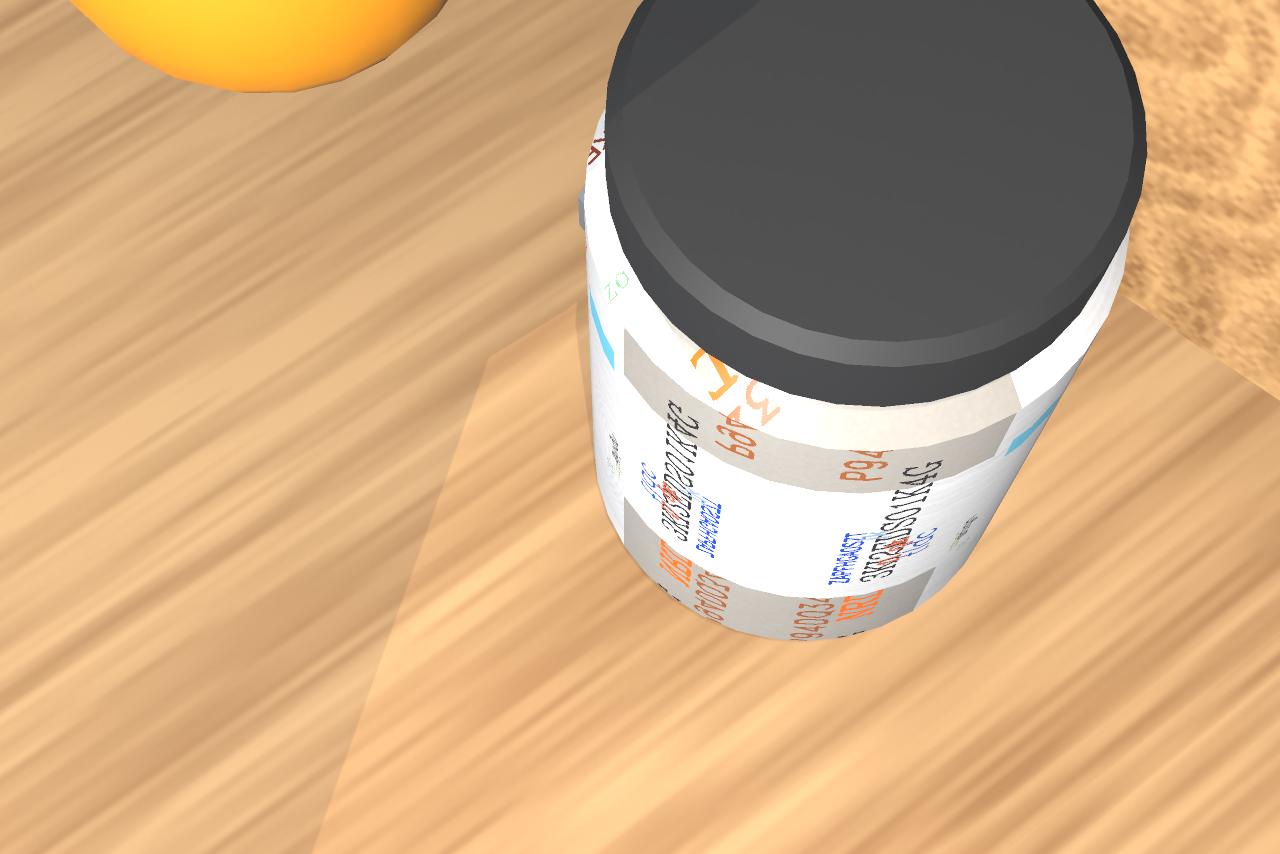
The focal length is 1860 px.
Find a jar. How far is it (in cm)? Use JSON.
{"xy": [844, 286], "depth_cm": 19.6}
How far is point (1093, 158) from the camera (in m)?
0.202
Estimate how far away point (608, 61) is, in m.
0.332
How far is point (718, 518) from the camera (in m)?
0.244
